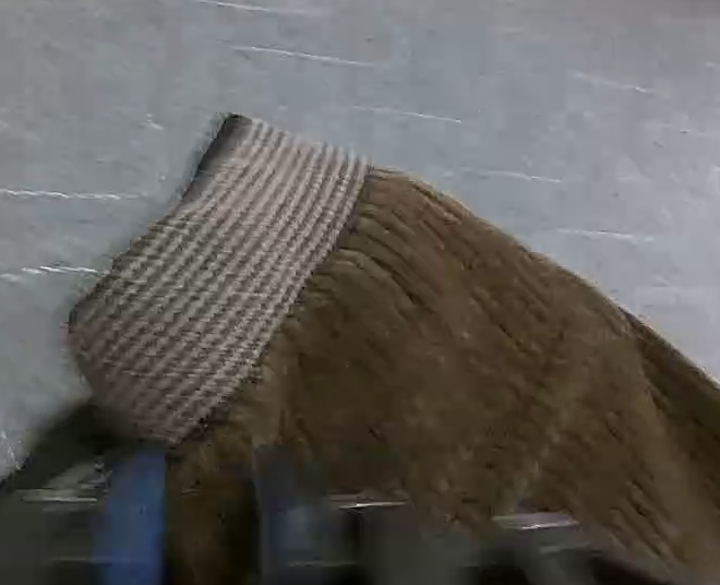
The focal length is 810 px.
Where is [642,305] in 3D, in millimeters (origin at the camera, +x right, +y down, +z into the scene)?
(132, 6, 366)

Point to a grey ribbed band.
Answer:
(223, 267)

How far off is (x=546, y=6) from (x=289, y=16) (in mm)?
207

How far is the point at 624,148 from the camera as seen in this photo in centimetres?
44.3

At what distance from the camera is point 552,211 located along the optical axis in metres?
0.38

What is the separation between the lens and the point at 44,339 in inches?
9.44

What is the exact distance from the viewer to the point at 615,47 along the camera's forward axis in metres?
0.52

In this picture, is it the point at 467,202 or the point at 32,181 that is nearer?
the point at 32,181

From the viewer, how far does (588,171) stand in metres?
0.41

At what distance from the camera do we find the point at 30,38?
317 millimetres

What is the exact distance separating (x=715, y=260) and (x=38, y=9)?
0.37m

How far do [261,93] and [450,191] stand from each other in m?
0.09

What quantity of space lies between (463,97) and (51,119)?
208mm

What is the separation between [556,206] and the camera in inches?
15.20

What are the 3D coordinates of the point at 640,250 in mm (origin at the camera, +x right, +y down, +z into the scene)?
(142, -20, 392)

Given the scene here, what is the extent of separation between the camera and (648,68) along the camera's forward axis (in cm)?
52.4
